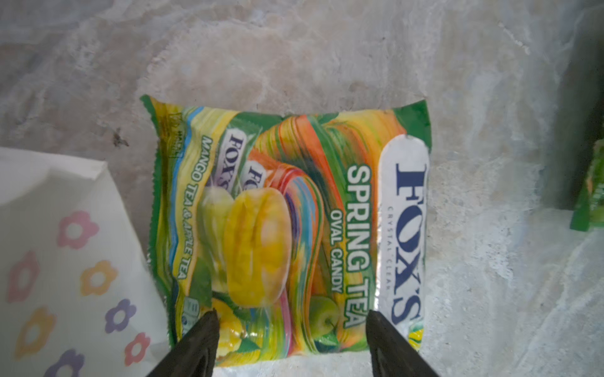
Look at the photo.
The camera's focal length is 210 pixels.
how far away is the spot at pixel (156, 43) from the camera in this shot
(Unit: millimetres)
~122 mm.
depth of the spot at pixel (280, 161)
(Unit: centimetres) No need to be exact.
~9 cm.
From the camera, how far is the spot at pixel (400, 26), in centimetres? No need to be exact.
~13 cm.
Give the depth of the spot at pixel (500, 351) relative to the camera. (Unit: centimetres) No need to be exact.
~15 cm.
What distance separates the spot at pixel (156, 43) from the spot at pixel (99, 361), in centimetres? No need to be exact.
~15 cm.
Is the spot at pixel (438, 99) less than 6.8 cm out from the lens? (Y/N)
N.
